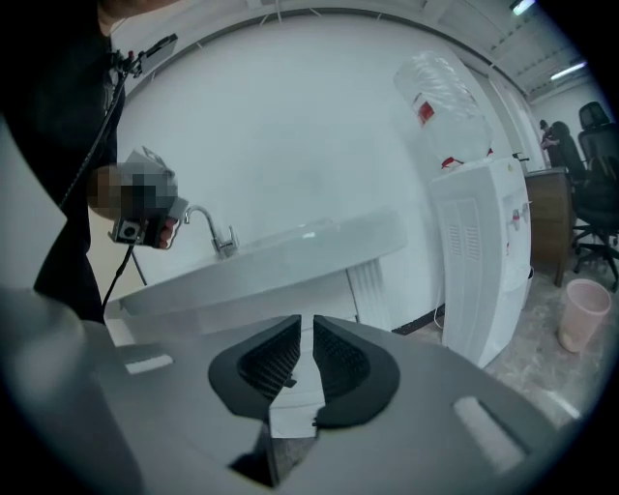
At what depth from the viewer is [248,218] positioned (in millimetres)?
652

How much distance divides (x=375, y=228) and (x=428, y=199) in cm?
76.8

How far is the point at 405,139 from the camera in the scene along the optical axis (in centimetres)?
57.9

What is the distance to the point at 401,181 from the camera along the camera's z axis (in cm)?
60.9

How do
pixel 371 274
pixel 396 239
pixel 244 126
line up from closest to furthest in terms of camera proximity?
1. pixel 396 239
2. pixel 371 274
3. pixel 244 126

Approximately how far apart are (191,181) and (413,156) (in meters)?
1.182

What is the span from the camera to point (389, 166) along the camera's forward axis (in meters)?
0.603

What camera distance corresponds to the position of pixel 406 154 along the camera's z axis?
1.935ft

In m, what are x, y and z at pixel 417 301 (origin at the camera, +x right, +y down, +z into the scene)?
(0.627, 0.319, 0.682)

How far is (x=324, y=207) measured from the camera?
0.639m

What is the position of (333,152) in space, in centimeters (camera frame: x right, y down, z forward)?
(12.2, -43.1, 60.5)

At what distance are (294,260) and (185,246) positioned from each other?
33.58 inches

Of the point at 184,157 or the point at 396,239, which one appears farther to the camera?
the point at 184,157

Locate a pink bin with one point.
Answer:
(585, 310)

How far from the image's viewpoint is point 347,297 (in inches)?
7.32

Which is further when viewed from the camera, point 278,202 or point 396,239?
point 278,202

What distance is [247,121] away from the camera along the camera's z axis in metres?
0.591

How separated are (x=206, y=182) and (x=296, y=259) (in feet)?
2.569

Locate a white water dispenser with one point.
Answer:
(479, 261)
